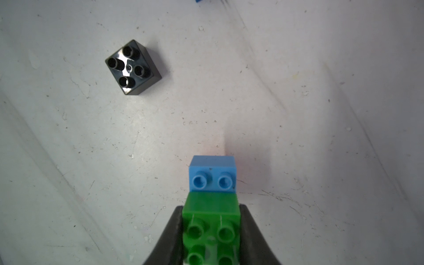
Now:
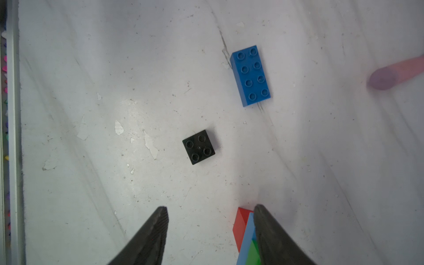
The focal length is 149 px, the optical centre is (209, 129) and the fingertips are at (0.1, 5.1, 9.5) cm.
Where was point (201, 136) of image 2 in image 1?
[126, 49]
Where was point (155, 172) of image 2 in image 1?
[91, 115]
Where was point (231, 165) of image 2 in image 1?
[188, 96]
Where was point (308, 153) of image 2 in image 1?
[304, 66]
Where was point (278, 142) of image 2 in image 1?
[255, 55]
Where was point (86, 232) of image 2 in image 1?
[33, 189]
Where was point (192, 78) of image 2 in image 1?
out of view
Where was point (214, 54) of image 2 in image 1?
out of view
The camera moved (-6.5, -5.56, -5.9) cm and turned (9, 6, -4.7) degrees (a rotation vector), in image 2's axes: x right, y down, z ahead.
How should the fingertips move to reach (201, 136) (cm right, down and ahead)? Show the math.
Same point in image 1: (126, 49)
Lens distortion: small
With the camera's turn undone = (126, 49) rotated by (-9, -6, 4.7) degrees = (117, 66)
Disparity in x = 117 − 201 = -84 px
Pixels from centre = 117 − 209 = -92 px
Depth = (focal length × move right − pixels from centre × move ahead) / disparity = (149 × (-6.5) − (-92) × (-5.9)) / (-84) = (-968.5 − 542.8) / (-84) = -1511.3 / (-84) = 18.0 cm
Right of the camera = (x − centre x) × depth / focal length = (201 − 209) × 18.0 / 149 = -1.0 cm
Down from the camera = (y − centre y) × depth / focal length = (136 − 129) × 18.0 / 149 = 0.8 cm
Offset = (right, down, depth) − fingertips = (-1.0, 0.8, 18.0) − (0.1, 5.1, 9.5) = (-1.1, -4.3, 8.5) cm
Would the fingertips close on that exact spot? no
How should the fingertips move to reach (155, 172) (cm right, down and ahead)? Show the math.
Same point in image 1: (91, 115)
Lens distortion: small
With the camera's turn undone = (91, 115) rotated by (-9, -6, 4.7) degrees = (65, 127)
Disparity in x = 65 − 155 = -90 px
Pixels from centre = 65 − 209 = -144 px
Depth = (focal length × move right − pixels from centre × move ahead) / disparity = (149 × (-6.5) − (-144) × (-5.9)) / (-90) = (-968.5 − 849.6) / (-90) = -1818.1 / (-90) = 20.2 cm
Right of the camera ≈ -7.3 cm
Down from the camera ≈ 5.4 cm
Offset = (right, down, depth) − fingertips = (-7.3, 5.4, 20.2) − (0.1, 5.1, 9.5) = (-7.4, 0.3, 10.7) cm
Would the fingertips close on that exact spot? no
